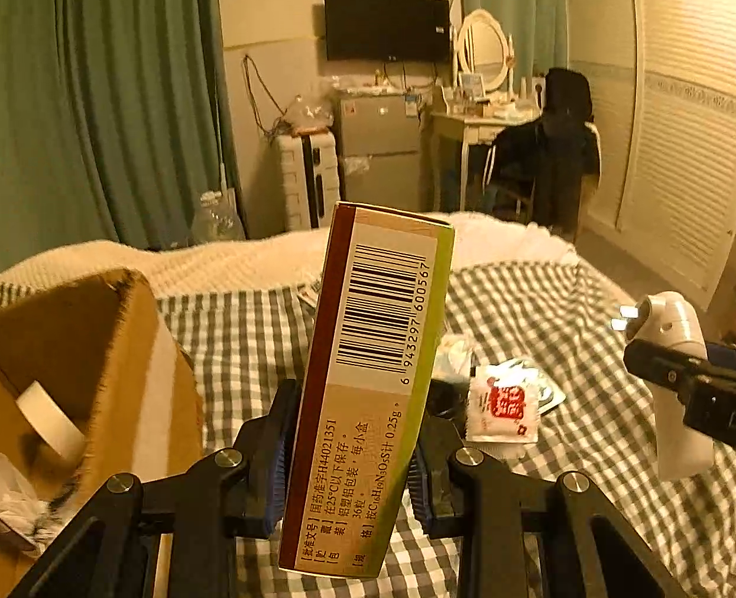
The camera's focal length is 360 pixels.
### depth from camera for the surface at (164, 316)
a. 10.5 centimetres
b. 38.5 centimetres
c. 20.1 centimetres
b

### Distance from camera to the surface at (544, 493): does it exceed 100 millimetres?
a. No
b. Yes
a

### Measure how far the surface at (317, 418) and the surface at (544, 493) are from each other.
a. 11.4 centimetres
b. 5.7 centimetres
b

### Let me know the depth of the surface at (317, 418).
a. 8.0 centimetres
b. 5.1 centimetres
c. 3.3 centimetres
a

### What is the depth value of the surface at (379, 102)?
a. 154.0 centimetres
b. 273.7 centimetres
a

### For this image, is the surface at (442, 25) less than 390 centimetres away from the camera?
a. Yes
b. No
a

